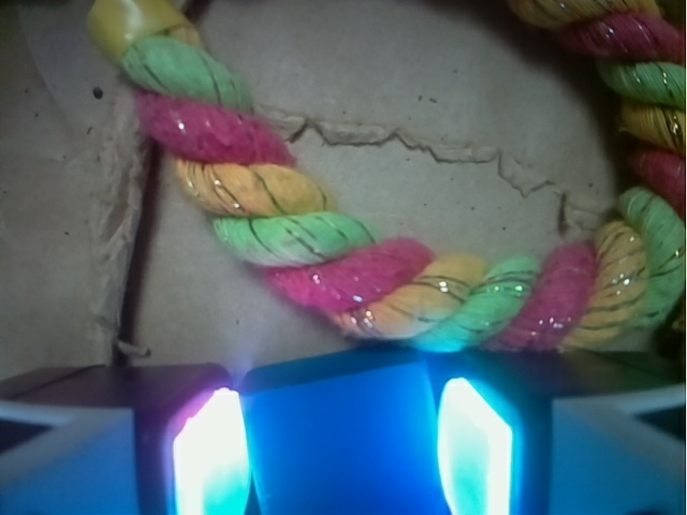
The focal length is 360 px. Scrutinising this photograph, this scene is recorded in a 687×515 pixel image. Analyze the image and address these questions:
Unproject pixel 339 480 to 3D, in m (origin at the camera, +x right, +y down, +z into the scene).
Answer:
(0.002, 0.034, 0.053)

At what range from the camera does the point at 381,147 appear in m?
0.066

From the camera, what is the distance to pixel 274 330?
2.61 inches

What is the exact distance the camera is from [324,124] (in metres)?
0.065

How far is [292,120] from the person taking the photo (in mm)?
65

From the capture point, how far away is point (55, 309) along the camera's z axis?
0.205ft

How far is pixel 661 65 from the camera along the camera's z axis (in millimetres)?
49

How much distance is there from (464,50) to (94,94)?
71 millimetres

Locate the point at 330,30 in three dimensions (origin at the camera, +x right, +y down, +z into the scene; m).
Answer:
(0.001, -0.044, 0.065)

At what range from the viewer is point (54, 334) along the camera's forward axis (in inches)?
2.46

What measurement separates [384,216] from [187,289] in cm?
3.9

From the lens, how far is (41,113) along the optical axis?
2.49 inches

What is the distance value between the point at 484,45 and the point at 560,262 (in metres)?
0.043

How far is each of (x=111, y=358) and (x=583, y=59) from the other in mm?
107

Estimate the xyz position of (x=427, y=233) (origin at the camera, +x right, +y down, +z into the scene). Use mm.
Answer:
(19, -5, 66)

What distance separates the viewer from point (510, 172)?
66 mm
